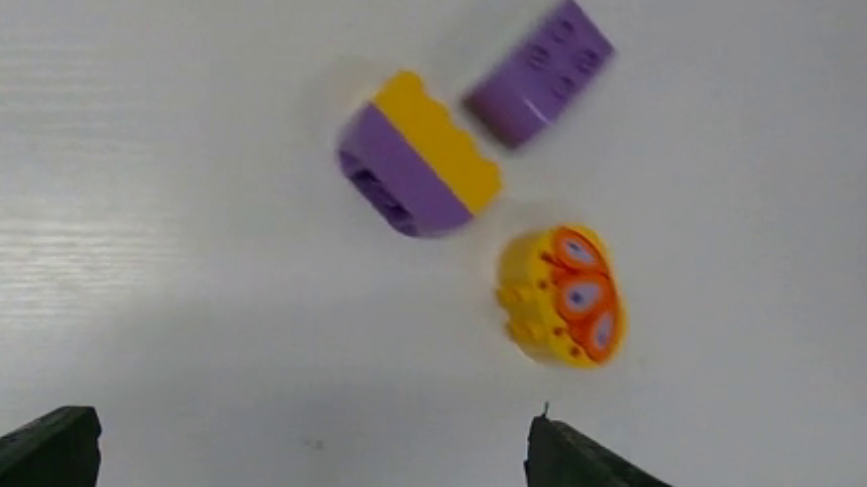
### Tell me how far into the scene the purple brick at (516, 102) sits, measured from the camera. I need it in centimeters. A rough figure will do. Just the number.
32

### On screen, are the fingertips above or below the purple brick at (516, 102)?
below

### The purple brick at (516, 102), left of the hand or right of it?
right

